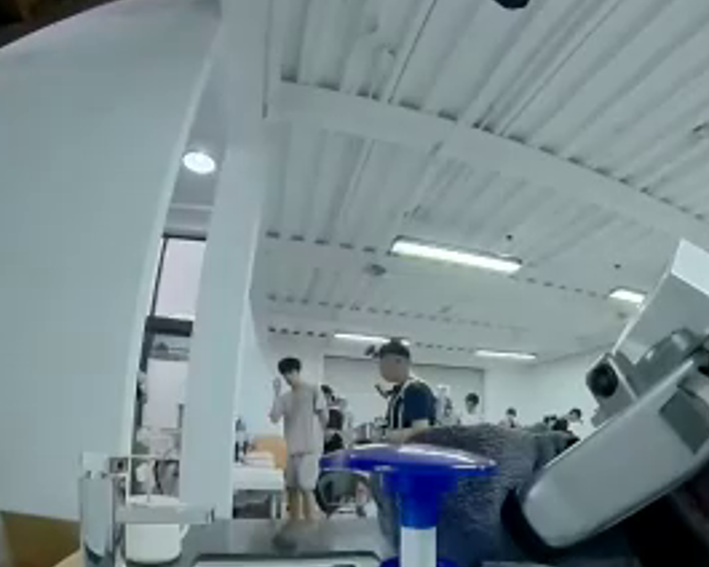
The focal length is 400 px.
How far from the camera would you say the surface at column 135, row 271 is? Give it in metres. Digits only.
1.19
Can you tell how far the surface at column 461, row 250 is from the camera? Give it in metres. Digits only.
3.30
How far is the surface at column 565, row 346 from me, looking through this camera? Give it in metres. Digits only.
4.52
distance camera the surface at column 523, row 164
Give it in metres. Digits only.
2.44
distance from camera to the surface at column 448, row 311? Give it in metres. Digits only.
4.74
Please compare the surface at column 504, row 319 and the surface at column 662, row 225 and say which is nearer to the camera.
surface at column 662, row 225
